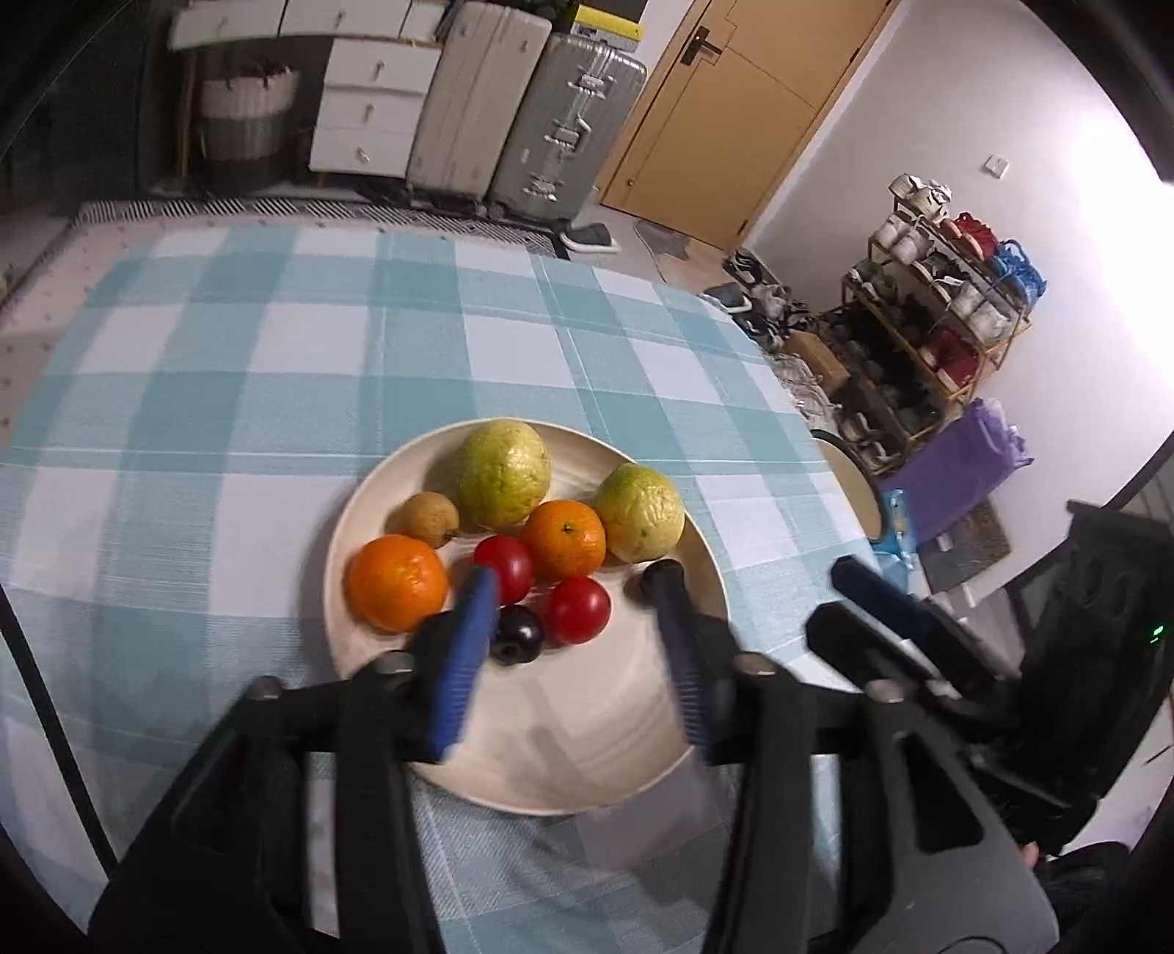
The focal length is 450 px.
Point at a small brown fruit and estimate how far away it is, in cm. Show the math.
Pixel: (431, 516)
Edges: (403, 504), (457, 531)
Size in the image = √((457 − 403)² + (531 − 504)²) = 60 px
Real size ≈ 3.0 cm
Depth = focal length × real size ÷ size in the image = 450 × 3.0 ÷ 60 = 22.5 cm
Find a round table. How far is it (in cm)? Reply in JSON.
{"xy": [221, 366], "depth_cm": 23.5}
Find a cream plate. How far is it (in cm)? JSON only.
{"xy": [588, 764], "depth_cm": 18.8}
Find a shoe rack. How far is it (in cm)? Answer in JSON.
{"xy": [947, 307], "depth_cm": 115.1}
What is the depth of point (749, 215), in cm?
227.4
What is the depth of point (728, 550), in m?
0.316
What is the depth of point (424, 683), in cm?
7.4
